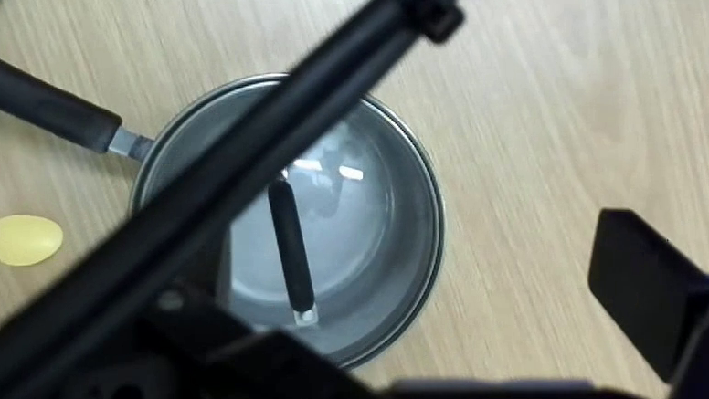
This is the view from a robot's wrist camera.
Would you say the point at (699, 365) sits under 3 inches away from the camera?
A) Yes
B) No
B
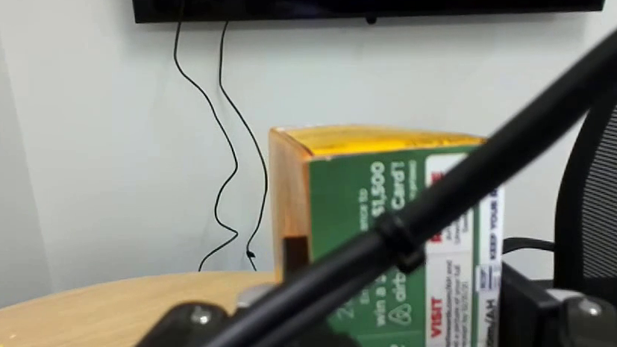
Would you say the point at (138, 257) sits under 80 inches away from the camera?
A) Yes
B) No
A
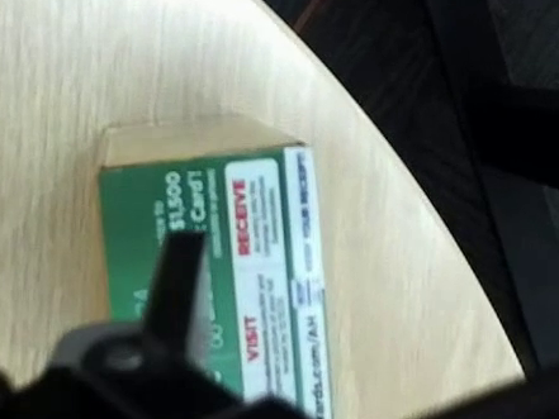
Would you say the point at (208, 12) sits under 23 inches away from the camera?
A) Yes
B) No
A
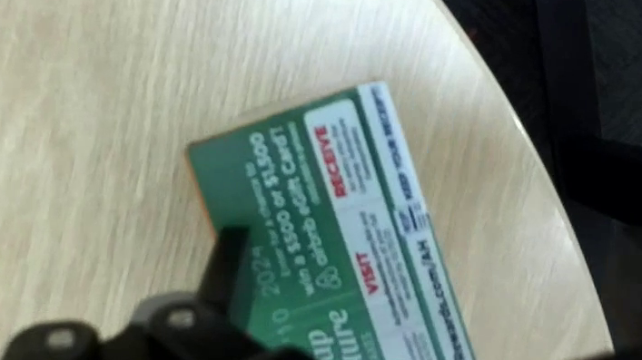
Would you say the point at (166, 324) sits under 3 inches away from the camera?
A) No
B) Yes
A
